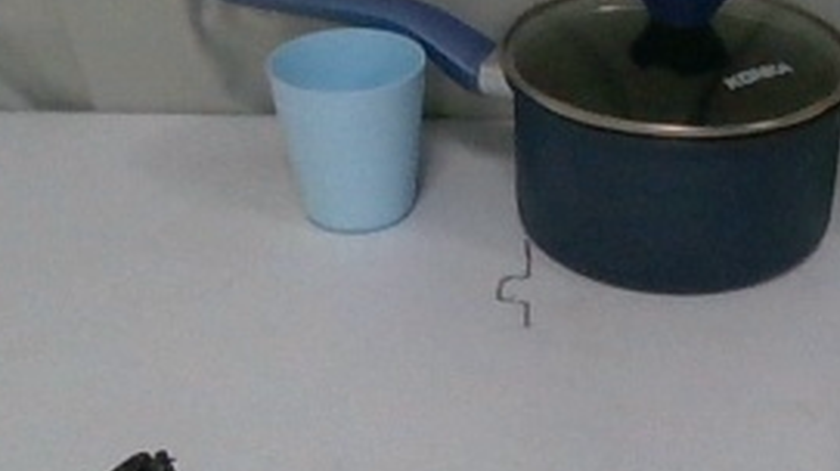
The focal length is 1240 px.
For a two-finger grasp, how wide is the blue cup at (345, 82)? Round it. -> 7 cm.
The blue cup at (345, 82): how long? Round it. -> 10 cm.
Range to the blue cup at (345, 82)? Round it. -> 63 cm.
